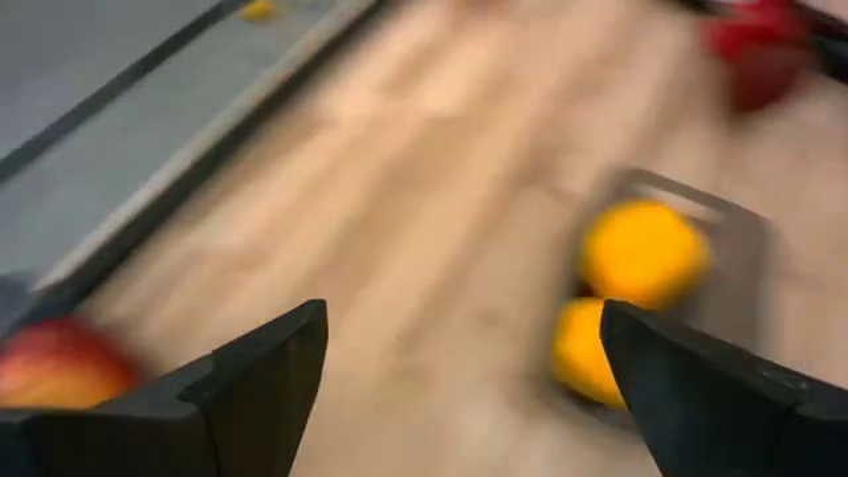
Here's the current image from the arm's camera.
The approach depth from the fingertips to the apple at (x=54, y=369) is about 12.1 cm.
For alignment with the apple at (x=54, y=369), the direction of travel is left.
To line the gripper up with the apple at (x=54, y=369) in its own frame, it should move 24.0 cm to the left and 10.6 cm down.
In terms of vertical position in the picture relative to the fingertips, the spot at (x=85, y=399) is further down.
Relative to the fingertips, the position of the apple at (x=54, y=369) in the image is lower.
